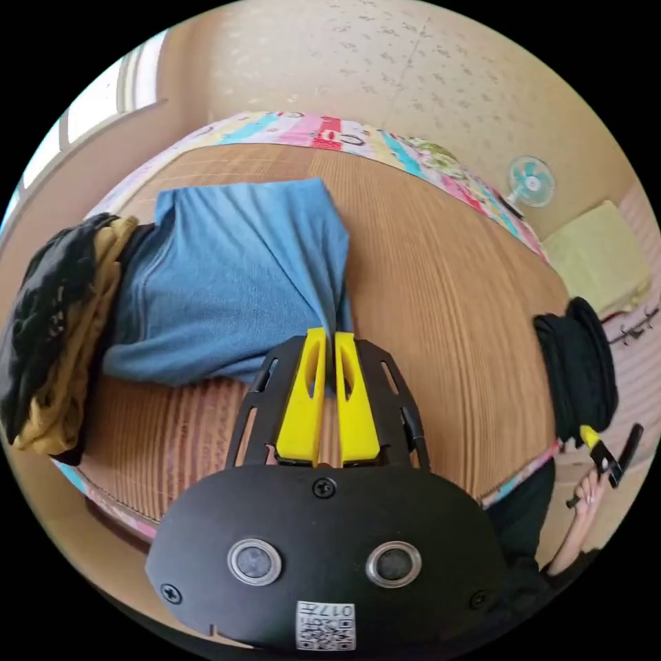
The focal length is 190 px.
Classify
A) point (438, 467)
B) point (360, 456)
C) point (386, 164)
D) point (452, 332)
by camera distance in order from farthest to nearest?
point (386, 164) → point (452, 332) → point (438, 467) → point (360, 456)

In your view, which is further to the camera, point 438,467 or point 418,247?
point 418,247

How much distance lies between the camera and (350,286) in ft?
0.746

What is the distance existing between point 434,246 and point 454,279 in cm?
7.5

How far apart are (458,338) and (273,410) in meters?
0.259

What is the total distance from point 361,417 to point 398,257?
0.263 metres

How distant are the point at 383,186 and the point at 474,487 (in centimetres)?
58.0

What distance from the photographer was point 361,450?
63 mm

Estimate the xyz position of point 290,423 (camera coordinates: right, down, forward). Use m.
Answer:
(-0.016, 0.033, 0.070)

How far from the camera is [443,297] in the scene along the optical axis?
10.20 inches

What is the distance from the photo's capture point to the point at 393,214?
12.50 inches

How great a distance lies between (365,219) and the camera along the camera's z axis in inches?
11.45

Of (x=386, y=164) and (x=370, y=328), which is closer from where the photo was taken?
(x=370, y=328)

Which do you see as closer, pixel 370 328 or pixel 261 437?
pixel 261 437

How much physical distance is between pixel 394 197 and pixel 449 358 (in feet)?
1.164

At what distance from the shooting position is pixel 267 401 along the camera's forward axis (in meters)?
0.078

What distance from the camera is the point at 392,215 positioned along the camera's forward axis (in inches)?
12.45

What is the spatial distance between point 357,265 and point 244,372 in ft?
0.608

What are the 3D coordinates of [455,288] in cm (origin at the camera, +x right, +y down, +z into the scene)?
(20.0, -7.8, 27.5)

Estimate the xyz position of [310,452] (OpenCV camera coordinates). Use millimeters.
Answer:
(-8, 40, 61)

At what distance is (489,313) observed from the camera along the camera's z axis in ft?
0.915

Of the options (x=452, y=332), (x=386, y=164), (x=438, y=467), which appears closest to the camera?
(x=438, y=467)

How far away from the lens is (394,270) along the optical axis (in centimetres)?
25.6
